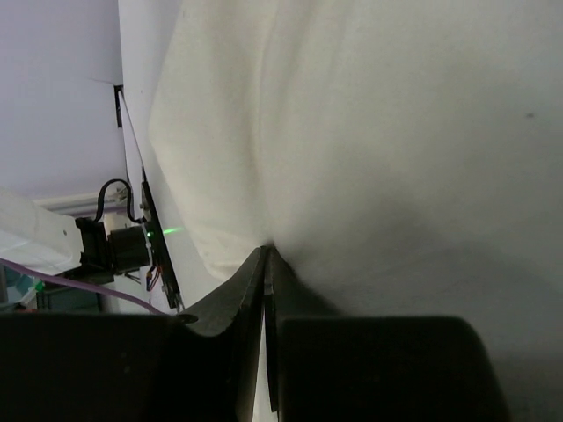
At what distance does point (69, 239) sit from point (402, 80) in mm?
448

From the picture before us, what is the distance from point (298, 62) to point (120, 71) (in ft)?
2.031

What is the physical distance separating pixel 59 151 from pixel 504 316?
0.809 metres

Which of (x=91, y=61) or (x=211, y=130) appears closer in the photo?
(x=211, y=130)

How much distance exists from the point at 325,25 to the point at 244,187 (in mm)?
90

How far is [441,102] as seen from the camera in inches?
3.01

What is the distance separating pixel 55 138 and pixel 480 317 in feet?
2.569

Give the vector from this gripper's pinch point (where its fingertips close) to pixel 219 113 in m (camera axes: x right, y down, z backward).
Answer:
(-0.026, -0.069, -0.026)

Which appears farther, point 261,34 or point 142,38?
point 142,38

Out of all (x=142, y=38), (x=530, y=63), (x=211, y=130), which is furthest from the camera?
(x=142, y=38)

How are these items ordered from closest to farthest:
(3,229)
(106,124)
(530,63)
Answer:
(530,63)
(3,229)
(106,124)

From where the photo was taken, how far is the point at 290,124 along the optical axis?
129 mm

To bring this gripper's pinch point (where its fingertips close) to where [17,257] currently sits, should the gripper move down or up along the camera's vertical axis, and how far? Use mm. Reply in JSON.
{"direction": "down", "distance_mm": 27}

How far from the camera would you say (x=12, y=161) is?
662 mm

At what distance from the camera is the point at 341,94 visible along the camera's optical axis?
0.100m

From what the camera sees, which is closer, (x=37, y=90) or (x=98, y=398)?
(x=98, y=398)

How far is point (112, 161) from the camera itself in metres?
0.775

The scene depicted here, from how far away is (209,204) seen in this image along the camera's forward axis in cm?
21.2

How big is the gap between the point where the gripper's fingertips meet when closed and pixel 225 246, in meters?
0.065

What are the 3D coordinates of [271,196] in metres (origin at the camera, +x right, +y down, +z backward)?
(-0.005, -0.009, -0.151)

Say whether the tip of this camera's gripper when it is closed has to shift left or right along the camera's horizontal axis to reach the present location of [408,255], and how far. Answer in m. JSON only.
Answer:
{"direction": "right", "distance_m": 0.041}

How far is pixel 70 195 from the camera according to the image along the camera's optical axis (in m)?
0.790

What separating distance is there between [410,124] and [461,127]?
0.043 ft

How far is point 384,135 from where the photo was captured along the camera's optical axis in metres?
0.091

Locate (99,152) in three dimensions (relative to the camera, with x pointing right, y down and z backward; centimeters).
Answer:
(-39.3, -13.8, -73.9)

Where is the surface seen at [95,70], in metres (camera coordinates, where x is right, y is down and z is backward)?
(-0.327, -0.256, -0.598)

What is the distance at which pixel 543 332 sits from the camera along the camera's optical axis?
0.067 m
